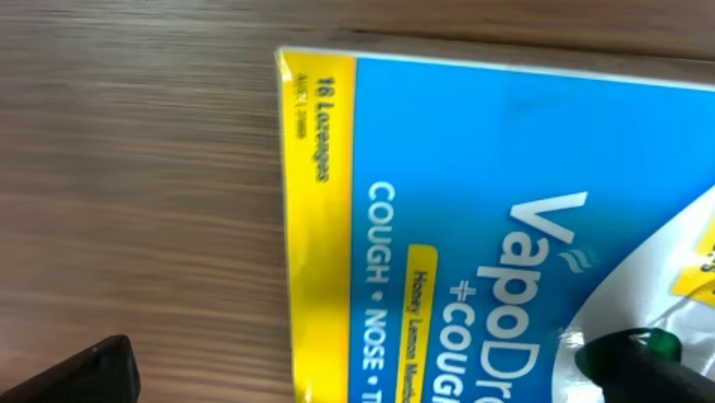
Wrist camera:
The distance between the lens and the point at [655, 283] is 81 millimetres.
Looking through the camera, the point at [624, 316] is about 85 millimetres away.
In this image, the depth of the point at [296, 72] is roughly 75 millimetres.
